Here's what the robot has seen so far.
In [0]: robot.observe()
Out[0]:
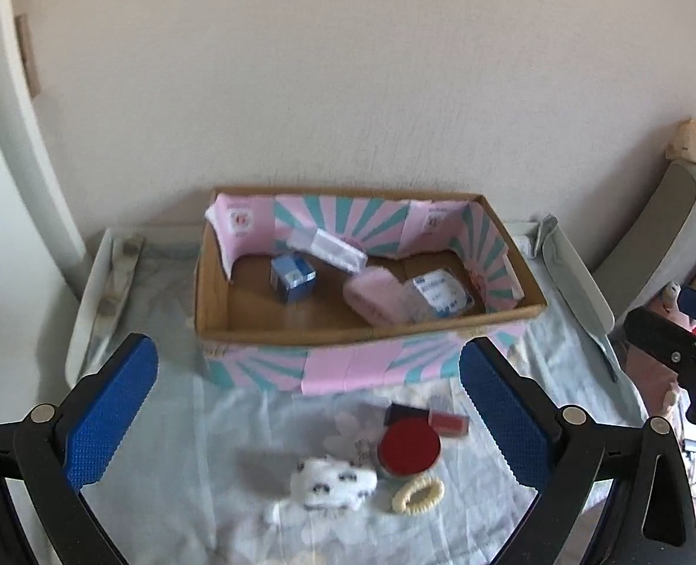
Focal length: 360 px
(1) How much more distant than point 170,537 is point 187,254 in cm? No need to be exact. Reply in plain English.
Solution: Point 187,254 sits 19 centimetres further back.
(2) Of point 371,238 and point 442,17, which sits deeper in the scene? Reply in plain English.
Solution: I'd go with point 371,238.
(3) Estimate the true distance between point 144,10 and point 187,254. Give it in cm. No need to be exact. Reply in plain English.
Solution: 30 centimetres
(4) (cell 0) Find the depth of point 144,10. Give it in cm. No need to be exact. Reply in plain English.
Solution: 21 centimetres, roughly.
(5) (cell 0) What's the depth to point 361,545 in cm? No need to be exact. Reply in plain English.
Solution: Close to 26 centimetres.
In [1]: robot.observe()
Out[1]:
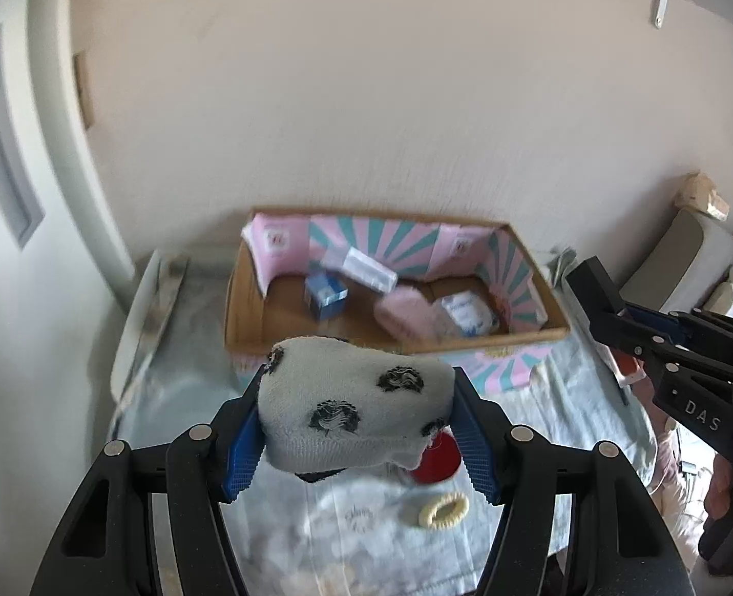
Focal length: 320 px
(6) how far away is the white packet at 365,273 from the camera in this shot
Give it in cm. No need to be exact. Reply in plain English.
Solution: The white packet at 365,273 sits about 40 centimetres away.
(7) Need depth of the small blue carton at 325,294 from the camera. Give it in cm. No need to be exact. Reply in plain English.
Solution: 37 centimetres or so.
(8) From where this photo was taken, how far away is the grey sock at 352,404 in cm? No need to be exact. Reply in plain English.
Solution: About 9 centimetres from the camera.
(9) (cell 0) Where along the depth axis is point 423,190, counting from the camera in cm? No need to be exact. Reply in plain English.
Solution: Roughly 42 centimetres.
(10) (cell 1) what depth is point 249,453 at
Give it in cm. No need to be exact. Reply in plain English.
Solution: It's about 8 centimetres away.
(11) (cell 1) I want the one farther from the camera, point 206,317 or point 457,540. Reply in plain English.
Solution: It would be point 206,317.
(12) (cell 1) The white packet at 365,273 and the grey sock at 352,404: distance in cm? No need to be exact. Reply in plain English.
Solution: Around 31 centimetres.
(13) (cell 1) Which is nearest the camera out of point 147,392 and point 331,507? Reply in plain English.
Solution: I'd say point 331,507.
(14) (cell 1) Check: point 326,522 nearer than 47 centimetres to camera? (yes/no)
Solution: Yes
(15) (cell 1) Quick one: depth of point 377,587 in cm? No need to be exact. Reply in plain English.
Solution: I'd say 20 centimetres.
